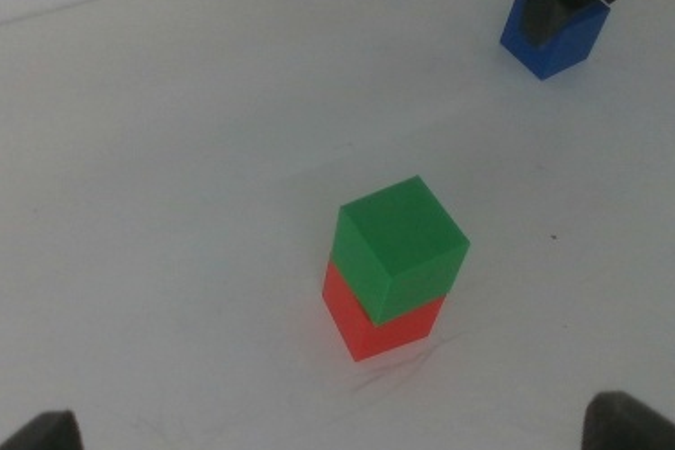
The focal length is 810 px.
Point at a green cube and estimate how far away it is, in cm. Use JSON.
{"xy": [400, 242], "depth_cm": 40.5}
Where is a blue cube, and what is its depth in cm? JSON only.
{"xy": [564, 49], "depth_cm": 61.7}
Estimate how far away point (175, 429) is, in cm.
46.1
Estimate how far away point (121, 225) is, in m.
0.537
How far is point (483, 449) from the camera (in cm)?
46.4
